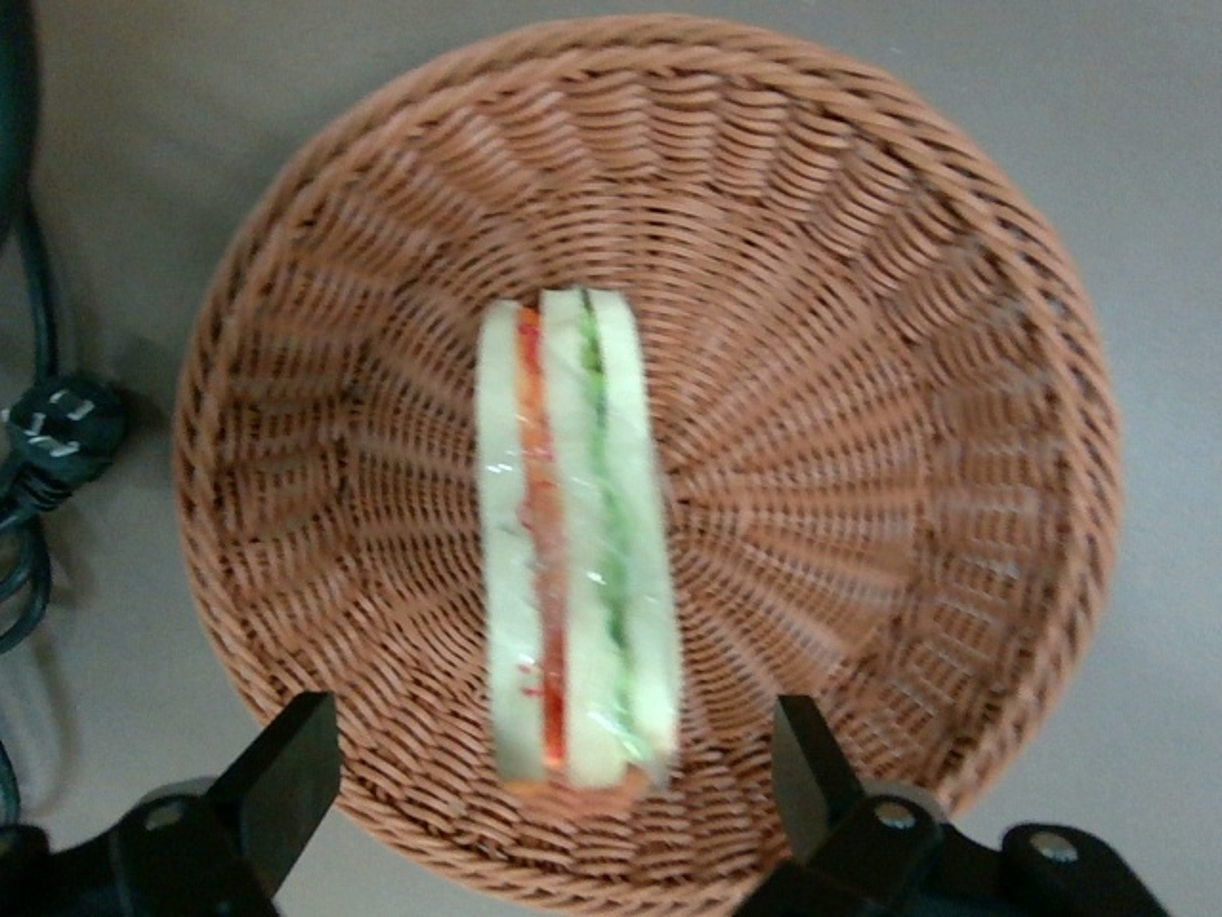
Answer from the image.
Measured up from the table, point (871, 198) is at 33mm.
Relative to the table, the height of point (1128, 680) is 0mm.
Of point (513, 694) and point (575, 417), point (575, 417) is lower.
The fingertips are 127mm off the table.
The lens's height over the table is 272mm.
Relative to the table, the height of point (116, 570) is 0mm.
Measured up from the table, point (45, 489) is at 17mm.
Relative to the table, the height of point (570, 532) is 78mm.
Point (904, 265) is 25mm above the table.
